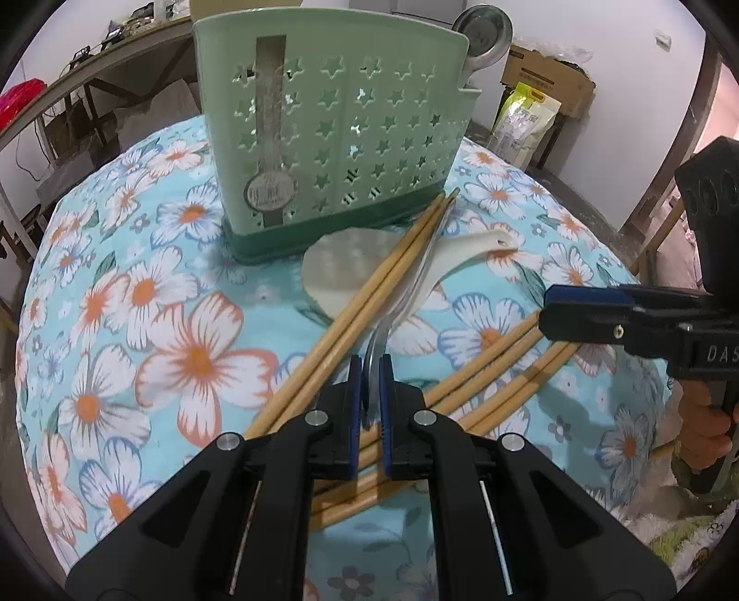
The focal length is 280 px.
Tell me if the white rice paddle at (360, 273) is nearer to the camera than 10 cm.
No.
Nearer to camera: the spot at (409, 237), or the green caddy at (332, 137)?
The green caddy at (332, 137).
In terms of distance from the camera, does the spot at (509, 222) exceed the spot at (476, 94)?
Yes.
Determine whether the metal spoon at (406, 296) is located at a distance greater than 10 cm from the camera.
Yes.
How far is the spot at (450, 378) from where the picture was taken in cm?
13.0 cm.
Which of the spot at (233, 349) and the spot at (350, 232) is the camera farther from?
The spot at (350, 232).
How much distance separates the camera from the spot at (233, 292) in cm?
14.1 cm.
